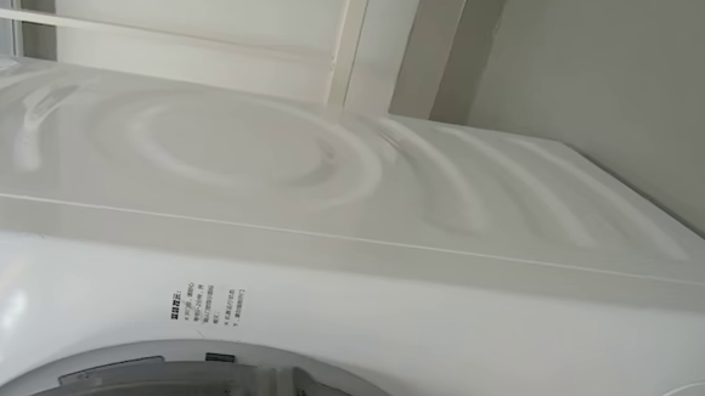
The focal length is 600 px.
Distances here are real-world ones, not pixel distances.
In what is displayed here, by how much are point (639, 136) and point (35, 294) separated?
0.656 m

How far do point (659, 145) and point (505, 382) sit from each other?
1.246 ft

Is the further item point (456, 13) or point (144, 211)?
point (456, 13)

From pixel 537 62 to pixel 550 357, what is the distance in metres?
0.617

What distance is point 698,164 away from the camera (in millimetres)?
643

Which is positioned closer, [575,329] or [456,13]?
[575,329]

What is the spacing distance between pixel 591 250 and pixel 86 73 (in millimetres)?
540

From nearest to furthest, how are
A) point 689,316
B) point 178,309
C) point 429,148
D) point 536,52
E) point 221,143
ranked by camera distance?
1. point 178,309
2. point 689,316
3. point 221,143
4. point 429,148
5. point 536,52

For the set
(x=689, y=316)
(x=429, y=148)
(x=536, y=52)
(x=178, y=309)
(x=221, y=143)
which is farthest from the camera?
(x=536, y=52)

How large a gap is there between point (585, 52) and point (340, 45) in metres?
0.469

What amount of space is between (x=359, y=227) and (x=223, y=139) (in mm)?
189

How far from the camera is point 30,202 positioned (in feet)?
1.228

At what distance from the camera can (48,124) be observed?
0.497m

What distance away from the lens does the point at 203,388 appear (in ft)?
1.151

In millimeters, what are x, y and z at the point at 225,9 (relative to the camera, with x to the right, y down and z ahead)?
(-245, -357, 1161)

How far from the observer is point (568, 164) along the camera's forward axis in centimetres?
71.5

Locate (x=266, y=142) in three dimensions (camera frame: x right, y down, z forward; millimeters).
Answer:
(-83, -52, 572)

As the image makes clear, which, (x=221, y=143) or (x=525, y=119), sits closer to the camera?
(x=221, y=143)

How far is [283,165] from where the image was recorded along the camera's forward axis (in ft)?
1.731

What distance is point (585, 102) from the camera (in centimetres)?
83.6

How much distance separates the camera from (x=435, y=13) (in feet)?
3.787

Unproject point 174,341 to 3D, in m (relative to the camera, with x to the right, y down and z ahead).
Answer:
(-0.122, 0.098, 0.385)

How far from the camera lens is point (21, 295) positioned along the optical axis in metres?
0.356
